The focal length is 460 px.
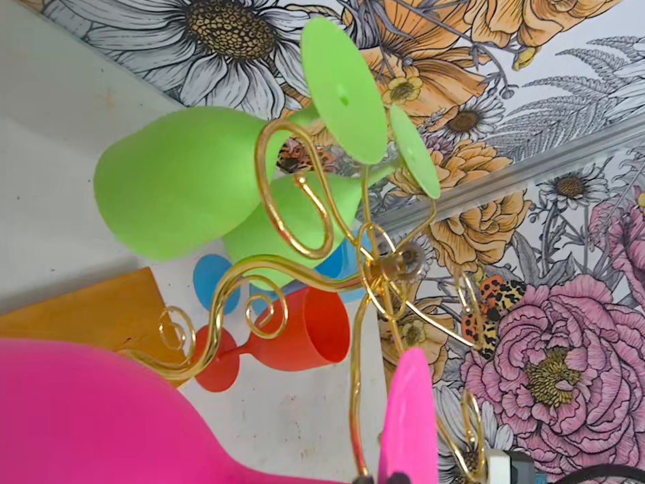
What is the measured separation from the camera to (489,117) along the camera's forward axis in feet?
2.462

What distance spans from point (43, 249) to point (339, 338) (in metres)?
0.289

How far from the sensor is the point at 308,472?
64.2 cm

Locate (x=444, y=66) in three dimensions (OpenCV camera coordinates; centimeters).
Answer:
(17.8, -23.7, 64.6)

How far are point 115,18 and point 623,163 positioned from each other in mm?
833

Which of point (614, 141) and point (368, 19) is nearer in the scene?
point (368, 19)

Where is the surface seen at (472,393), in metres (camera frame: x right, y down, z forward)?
(0.291, 0.272, 0.854)

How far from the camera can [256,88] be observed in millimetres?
663

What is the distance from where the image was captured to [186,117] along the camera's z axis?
282mm

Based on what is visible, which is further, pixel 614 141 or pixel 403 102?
pixel 614 141

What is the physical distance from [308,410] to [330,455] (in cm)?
7.5

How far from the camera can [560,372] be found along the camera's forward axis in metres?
0.770

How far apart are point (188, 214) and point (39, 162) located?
0.272m

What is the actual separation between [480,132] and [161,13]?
523 millimetres

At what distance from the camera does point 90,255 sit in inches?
19.15

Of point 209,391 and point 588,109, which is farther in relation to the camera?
point 588,109

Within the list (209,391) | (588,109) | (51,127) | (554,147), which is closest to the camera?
(51,127)

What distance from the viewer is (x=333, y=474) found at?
2.239 ft

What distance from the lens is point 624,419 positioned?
694 millimetres

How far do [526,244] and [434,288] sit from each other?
20.8cm

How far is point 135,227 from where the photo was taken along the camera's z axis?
298 mm

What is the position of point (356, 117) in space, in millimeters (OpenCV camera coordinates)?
(19, -62, 244)

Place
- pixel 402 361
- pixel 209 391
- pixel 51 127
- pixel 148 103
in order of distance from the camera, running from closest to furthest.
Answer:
pixel 402 361
pixel 51 127
pixel 209 391
pixel 148 103
